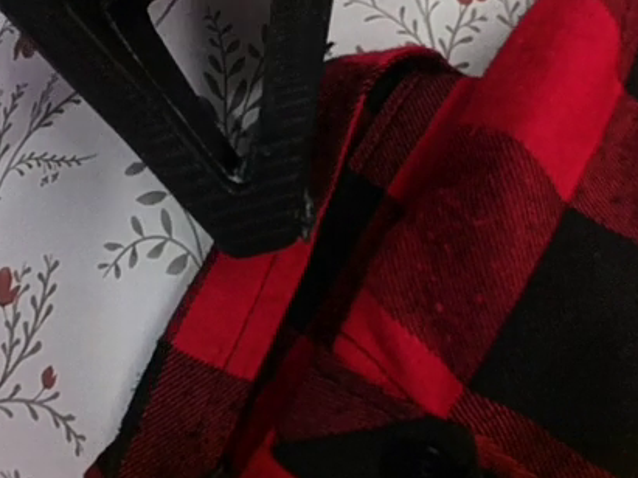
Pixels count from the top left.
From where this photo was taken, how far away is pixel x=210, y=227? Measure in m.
about 0.108 meters
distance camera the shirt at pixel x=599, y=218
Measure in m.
about 0.082 meters
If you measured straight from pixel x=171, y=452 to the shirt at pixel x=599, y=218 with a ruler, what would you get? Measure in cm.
about 9.5 centimeters
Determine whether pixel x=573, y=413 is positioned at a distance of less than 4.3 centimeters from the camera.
no
